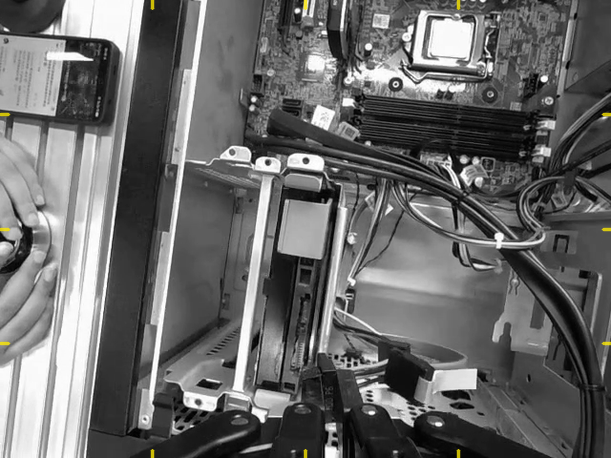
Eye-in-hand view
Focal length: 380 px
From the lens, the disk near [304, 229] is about 17.9 cm away.
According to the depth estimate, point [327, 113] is 24.9 cm from the camera.
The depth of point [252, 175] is 22.0 cm.
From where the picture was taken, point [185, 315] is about 25.3 cm away.
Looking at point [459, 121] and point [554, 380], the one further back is point [459, 121].
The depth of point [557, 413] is 23.9 cm.
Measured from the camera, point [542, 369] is 26.2 cm away.
